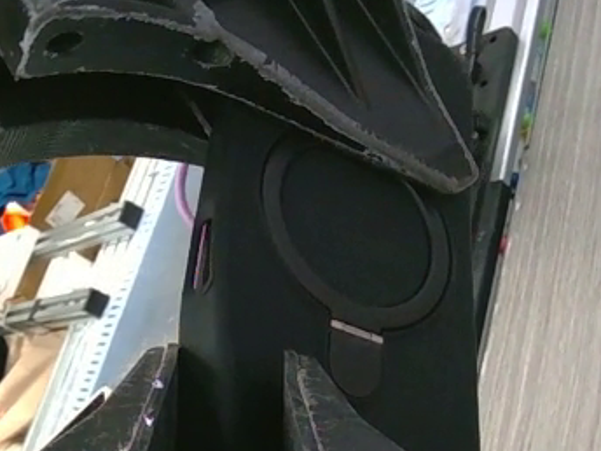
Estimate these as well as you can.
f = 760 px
Work out how far pixel (430, 338) is from the camera's viewpoint. Use mm. Tell me briefly. Answer: About 179 mm.
Work out how far pixel (378, 182) is from the camera's viewpoint. Use mm. Tell me briefly. Answer: About 192 mm.
Work out how far pixel (243, 126) is from the camera's viewpoint. Use mm. Tell me briefly. Answer: About 179 mm.
Work out how far pixel (283, 270) is from the camera's viewpoint. Use mm. Tell me briefly. Answer: About 167 mm.
Work out how far pixel (339, 138) is from the camera's viewpoint. Use mm. Tell me briefly. Answer: About 185 mm.
Work out how far pixel (226, 327) is from the camera's viewpoint. Use mm. Tell me briefly. Answer: About 153 mm.
Camera-to-pixel (53, 152) range, in mm? Tell me briefly. Answer: It's 185 mm away.
